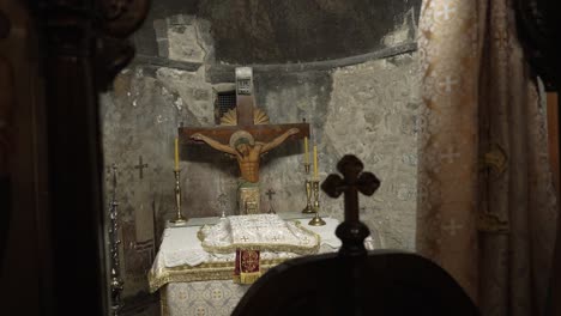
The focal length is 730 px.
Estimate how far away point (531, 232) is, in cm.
311.7
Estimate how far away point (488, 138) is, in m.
3.103
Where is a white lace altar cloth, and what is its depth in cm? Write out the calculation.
Location: (259, 235)
Opposite edges: (199, 234), (319, 237)
Size in the image = √((319 - 199)² + (237 - 234)²) = 120 px
Real size ≈ 74.8 cm
Depth = focal length · real size / size in the image = 730 · 74.8 / 120 = 455.0 cm
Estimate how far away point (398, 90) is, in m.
5.617
